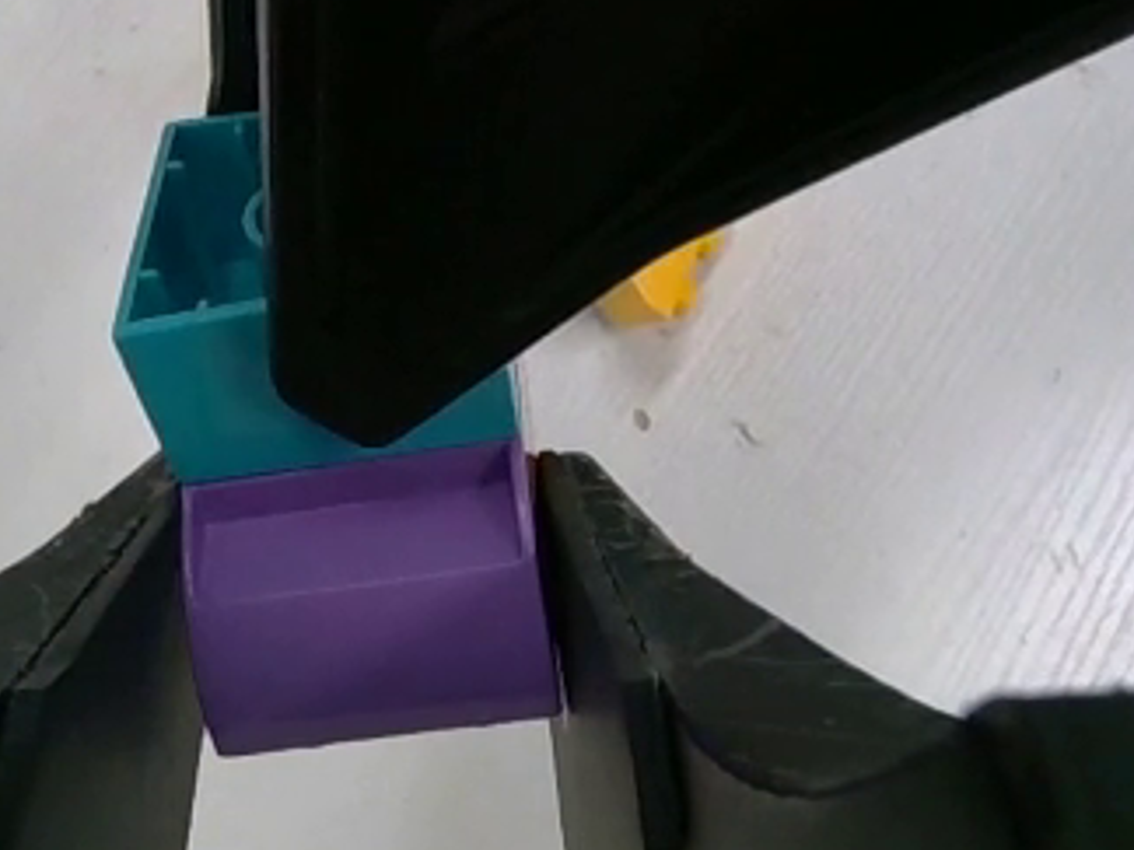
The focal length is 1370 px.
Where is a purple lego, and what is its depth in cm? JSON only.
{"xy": [365, 589], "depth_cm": 11.9}
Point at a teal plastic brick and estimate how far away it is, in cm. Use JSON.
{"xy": [201, 222], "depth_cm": 12.9}
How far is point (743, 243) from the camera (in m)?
0.369
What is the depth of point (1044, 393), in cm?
35.9
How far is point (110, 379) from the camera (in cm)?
36.8
